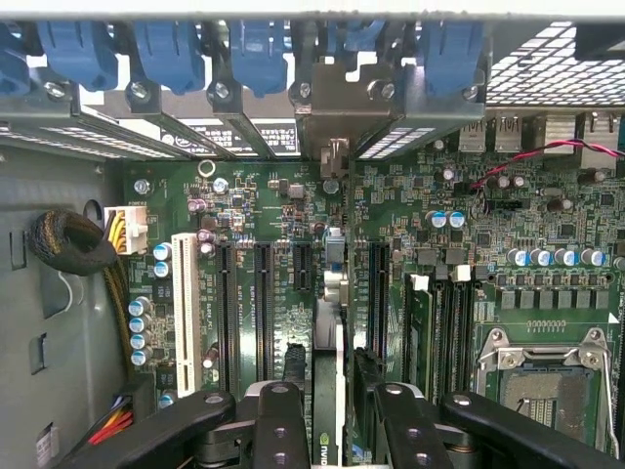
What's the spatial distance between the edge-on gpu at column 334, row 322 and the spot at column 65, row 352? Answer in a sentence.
Measured point to point, the edge-on gpu at column 334, row 322 and the spot at column 65, row 352 are 0.120m apart.

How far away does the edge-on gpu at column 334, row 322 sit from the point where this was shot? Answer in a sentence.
The edge-on gpu at column 334, row 322 lies at roughly 0.143m from the camera.

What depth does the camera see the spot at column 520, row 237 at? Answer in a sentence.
The spot at column 520, row 237 is at a depth of 0.207m.

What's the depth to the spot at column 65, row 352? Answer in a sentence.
The spot at column 65, row 352 has a depth from the camera of 0.167m.

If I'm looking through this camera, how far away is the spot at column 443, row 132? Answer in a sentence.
The depth of the spot at column 443, row 132 is 0.116m.

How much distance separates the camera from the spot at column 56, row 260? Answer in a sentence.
In camera coordinates, the spot at column 56, row 260 has a depth of 0.143m.

